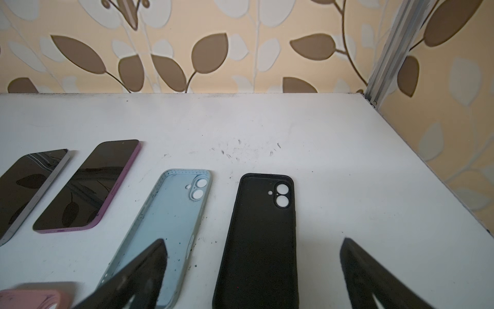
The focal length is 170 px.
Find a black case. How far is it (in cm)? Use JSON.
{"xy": [262, 241], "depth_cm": 18.9}
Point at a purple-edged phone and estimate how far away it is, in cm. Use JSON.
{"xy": [88, 184], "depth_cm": 24.1}
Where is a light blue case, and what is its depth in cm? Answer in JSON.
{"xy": [165, 227], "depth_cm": 20.3}
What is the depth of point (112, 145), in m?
0.296
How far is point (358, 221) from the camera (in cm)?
20.7
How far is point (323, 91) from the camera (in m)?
0.483
